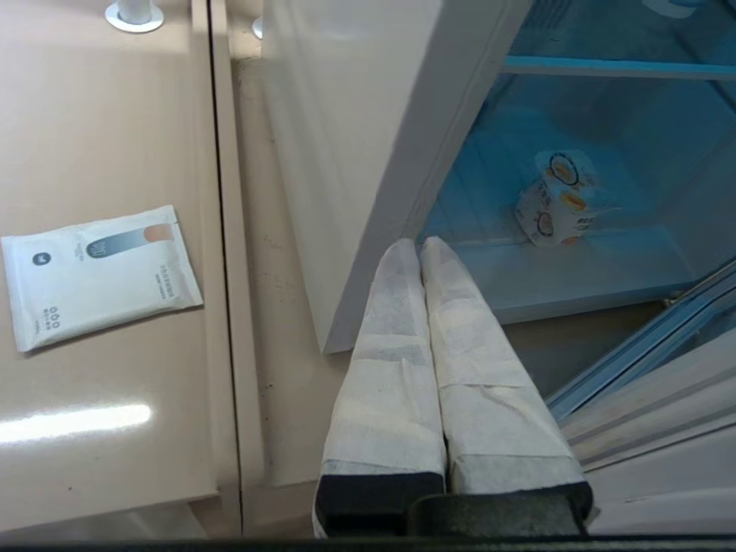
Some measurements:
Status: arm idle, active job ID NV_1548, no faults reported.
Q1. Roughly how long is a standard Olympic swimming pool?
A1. An Olympic swimming pool is 50 metres long.

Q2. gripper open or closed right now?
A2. Closed

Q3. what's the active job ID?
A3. NV_1548

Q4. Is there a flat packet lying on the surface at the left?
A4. Yes, a flat packet is lying on the surface at the left.

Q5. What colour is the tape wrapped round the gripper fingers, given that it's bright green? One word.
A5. White

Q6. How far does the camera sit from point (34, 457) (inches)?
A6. 12.6 in

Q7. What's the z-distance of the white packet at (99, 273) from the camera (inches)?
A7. 15.4 in

